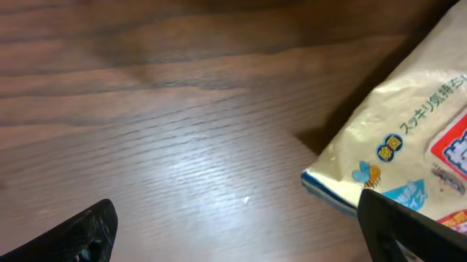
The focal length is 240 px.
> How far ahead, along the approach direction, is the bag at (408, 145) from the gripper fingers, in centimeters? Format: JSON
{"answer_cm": 6.3}
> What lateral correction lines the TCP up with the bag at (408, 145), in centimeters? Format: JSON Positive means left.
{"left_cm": -11.5}
